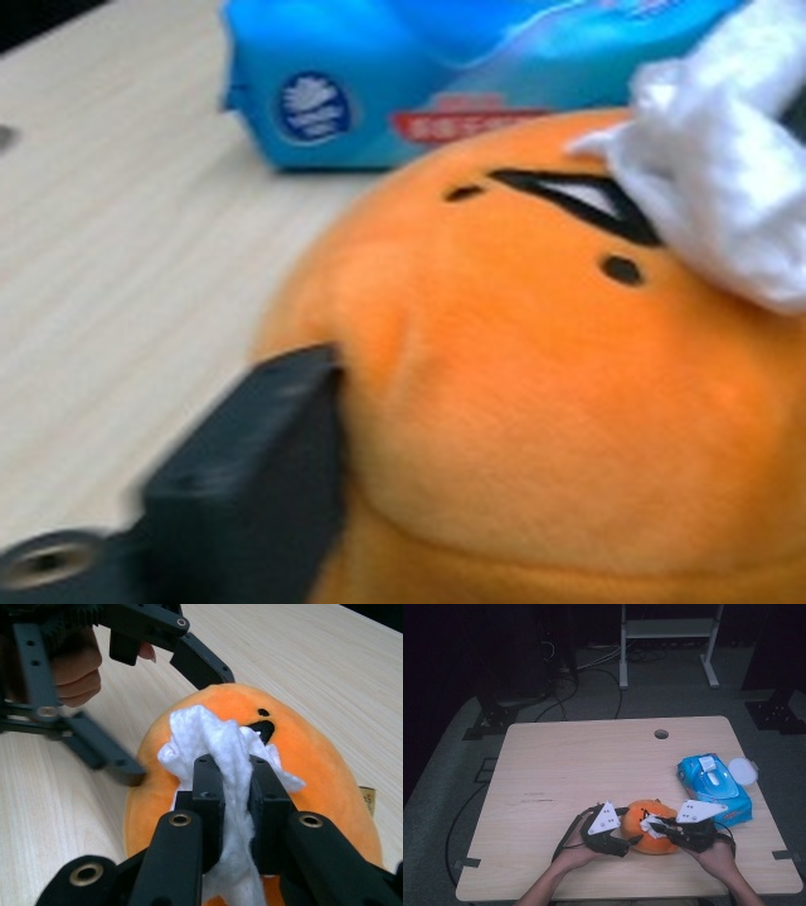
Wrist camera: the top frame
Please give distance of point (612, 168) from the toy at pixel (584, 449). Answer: 4.2 centimetres.
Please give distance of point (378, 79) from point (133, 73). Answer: 22.2 centimetres.
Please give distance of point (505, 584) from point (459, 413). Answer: 1.8 centimetres.
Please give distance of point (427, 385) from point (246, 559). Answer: 2.5 centimetres.
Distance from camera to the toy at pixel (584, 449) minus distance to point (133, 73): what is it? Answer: -38.6 centimetres.
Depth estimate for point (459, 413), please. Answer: 7.8 centimetres.
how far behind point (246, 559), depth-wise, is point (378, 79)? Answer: 22.5 centimetres.
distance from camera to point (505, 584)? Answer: 7.6 centimetres.
